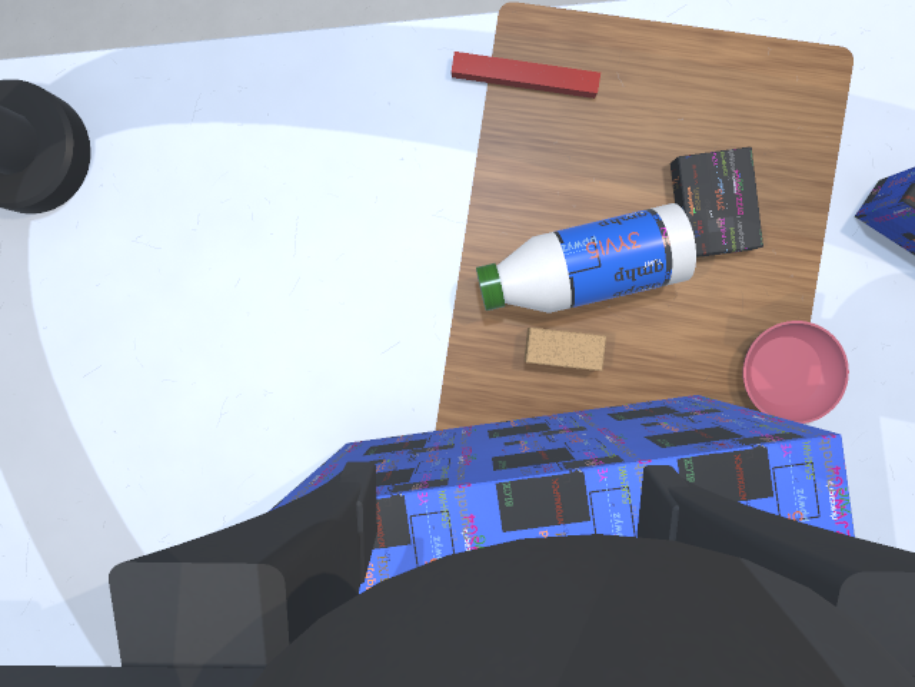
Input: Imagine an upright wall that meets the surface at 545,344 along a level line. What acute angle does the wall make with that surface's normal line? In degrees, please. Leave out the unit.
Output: 0
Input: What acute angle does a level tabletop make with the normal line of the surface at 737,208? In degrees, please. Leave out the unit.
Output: 90
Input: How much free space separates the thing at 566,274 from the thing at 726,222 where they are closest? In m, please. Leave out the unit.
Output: 0.010
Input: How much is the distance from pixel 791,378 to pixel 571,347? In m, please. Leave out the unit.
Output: 0.159
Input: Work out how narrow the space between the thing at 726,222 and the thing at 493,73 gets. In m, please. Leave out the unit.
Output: 0.070
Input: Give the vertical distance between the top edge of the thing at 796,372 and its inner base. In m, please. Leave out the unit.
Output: 0.012
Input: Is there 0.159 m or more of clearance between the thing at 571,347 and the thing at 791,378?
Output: Nope.
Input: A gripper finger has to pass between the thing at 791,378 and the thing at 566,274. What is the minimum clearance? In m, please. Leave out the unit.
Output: 0.065
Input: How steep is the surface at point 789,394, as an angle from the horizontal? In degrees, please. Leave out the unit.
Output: 0
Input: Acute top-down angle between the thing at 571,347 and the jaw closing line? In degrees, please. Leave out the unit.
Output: 6
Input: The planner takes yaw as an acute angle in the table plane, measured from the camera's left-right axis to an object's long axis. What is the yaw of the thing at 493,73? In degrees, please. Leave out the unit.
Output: 9
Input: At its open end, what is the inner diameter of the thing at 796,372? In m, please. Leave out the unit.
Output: 0.067
